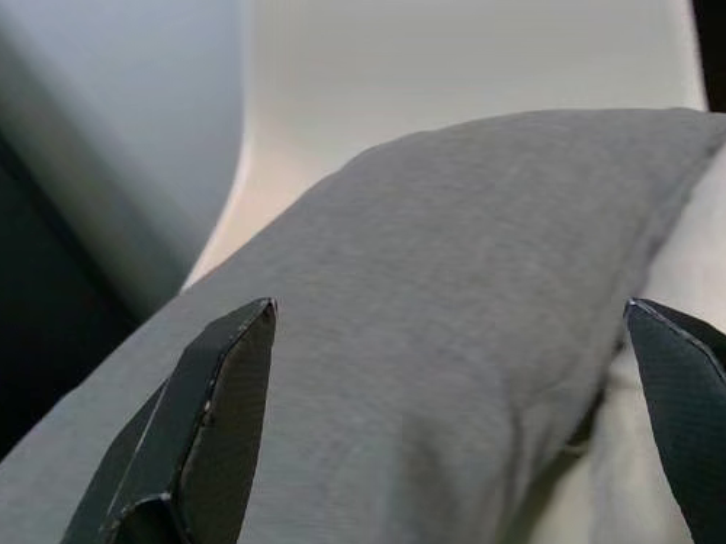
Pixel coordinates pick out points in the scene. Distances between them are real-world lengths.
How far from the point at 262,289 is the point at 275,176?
262 mm

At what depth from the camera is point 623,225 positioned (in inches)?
9.80

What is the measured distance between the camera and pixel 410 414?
0.215 m

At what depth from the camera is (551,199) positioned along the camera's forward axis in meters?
0.262

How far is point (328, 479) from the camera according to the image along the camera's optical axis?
208 millimetres

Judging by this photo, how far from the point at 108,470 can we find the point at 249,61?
485 mm

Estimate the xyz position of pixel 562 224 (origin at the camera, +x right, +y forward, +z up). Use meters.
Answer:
(0.087, 0.250, 0.021)

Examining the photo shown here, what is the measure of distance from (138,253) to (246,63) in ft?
1.629

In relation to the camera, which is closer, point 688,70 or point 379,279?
point 379,279

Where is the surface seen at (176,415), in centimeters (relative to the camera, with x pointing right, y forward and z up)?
(-2.4, 8.0, -1.9)

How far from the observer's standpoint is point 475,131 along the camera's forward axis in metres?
0.339

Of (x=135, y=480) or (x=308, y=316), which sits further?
(x=308, y=316)

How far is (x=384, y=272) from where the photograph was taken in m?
0.265

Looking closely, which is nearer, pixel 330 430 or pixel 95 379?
pixel 330 430

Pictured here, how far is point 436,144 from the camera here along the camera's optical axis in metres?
0.344

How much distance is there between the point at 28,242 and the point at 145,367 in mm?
689

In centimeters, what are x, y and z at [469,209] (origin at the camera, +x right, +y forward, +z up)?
(5.0, 27.3, 2.9)

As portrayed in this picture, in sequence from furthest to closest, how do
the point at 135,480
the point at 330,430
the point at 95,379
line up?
the point at 95,379 > the point at 330,430 > the point at 135,480

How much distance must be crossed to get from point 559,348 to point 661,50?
0.841 ft

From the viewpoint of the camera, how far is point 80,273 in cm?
90.2

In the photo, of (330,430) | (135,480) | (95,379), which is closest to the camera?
(135,480)

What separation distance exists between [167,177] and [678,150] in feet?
2.402

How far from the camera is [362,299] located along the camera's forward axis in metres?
0.258
